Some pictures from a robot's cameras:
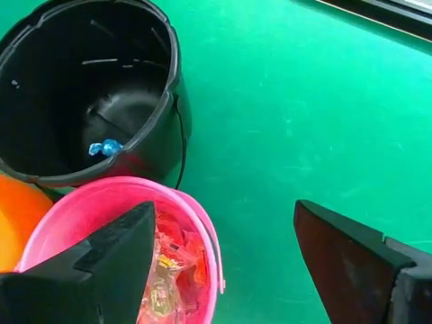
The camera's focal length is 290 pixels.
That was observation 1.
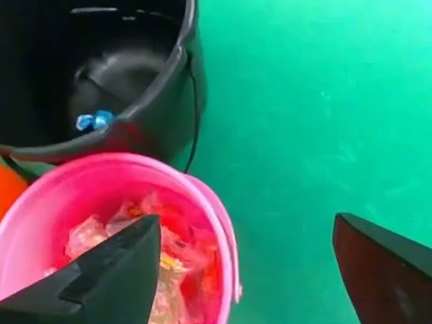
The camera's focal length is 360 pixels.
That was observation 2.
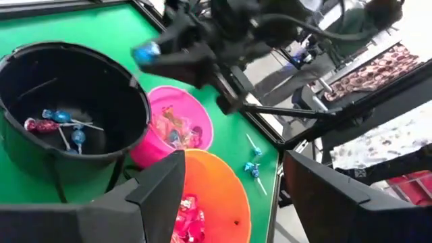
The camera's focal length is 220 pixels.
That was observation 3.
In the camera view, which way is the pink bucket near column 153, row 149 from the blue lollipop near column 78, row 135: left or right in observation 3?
right
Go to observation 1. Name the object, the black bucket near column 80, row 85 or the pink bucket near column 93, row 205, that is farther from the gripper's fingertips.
the black bucket
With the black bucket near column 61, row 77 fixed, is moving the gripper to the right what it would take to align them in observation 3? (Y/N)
N
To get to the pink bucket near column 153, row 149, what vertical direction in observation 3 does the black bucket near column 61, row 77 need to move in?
down
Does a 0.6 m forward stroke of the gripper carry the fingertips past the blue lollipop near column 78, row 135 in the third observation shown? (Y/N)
Y
